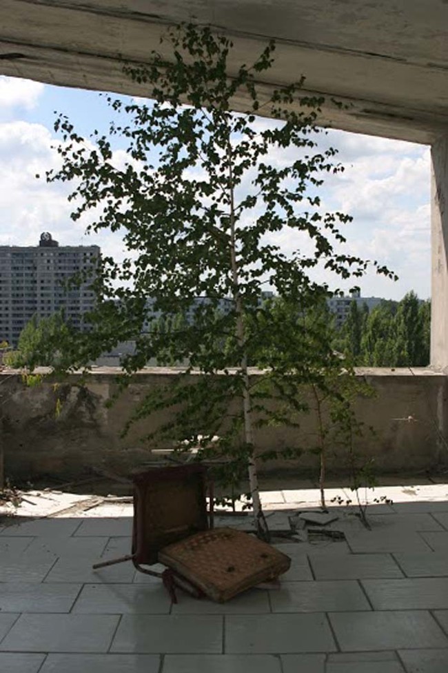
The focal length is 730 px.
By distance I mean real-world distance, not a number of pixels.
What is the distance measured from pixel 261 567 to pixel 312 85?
3915 millimetres

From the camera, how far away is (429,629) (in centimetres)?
352

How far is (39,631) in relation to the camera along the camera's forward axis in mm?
3531

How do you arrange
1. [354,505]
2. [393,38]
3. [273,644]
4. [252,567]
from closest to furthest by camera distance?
1. [273,644]
2. [252,567]
3. [393,38]
4. [354,505]

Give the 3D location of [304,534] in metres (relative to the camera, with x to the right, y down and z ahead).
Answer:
(0.56, 1.38, 5.13)

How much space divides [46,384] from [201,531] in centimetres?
280

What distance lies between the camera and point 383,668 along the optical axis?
313 cm

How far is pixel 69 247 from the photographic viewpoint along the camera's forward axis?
22.6 feet

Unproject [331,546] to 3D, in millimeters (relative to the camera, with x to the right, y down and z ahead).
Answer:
(720, 1401, 4887)

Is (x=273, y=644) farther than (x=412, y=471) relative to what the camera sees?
No

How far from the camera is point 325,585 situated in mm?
4164

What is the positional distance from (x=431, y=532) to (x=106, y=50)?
170 inches

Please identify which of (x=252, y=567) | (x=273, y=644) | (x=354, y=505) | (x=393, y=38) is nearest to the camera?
(x=273, y=644)

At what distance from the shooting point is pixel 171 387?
4.76 m

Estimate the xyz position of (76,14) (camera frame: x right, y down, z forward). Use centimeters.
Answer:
(-100, -217, 495)

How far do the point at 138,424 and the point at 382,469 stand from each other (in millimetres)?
2326

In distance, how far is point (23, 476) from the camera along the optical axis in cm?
672

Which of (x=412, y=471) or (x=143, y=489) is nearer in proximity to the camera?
(x=143, y=489)

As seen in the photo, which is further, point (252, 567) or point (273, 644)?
point (252, 567)

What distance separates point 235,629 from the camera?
3559mm

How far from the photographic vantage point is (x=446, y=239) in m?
6.98

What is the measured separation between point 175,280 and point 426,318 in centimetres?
882

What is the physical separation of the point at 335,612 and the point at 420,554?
1144 millimetres
